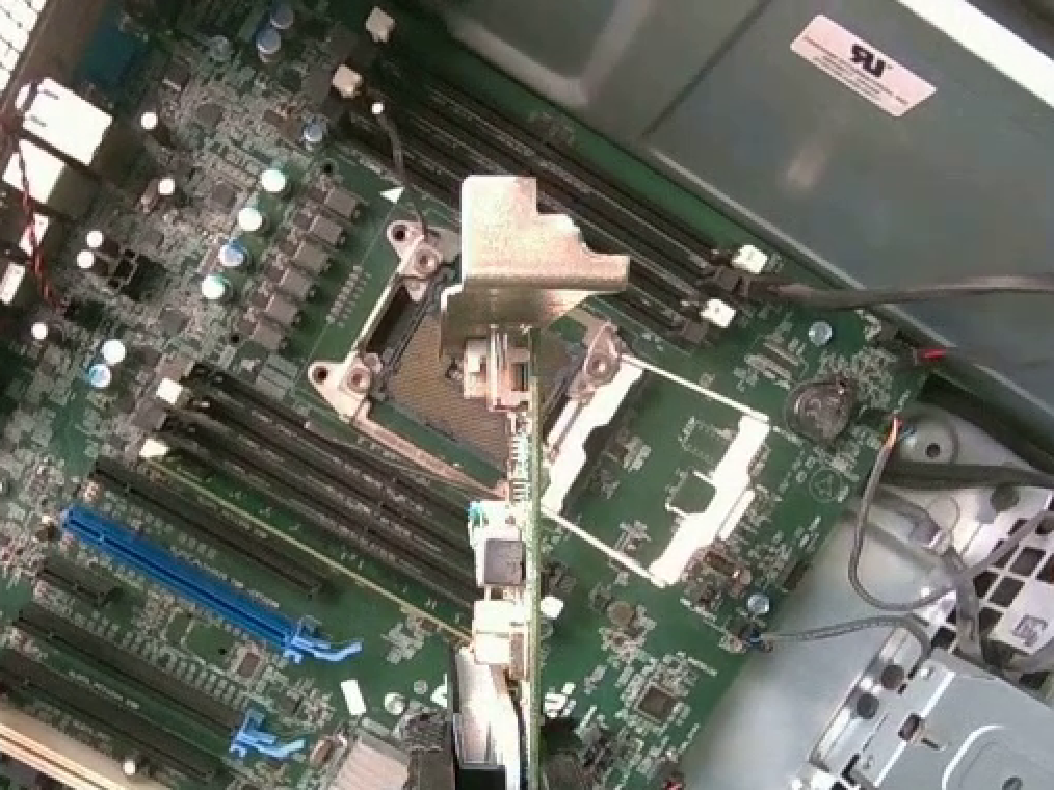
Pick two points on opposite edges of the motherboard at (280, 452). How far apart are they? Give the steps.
Physical span ≈ 28.9 cm
Endpoints: (22, 309), (720, 696)
Apparent span = √((720 - 22)² + (696 - 309)²) = 798 px
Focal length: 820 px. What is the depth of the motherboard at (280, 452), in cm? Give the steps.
Depth = focal length · physical span / apparent span = 820 · 28.9 / 798 = 29.7 cm
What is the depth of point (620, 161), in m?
0.281
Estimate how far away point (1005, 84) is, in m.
0.148
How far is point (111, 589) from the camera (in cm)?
29.5
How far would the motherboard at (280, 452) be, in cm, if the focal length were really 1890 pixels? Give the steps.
Depth = focal length · physical span / apparent span = 1890 · 28.9 / 798 = 68.4 cm
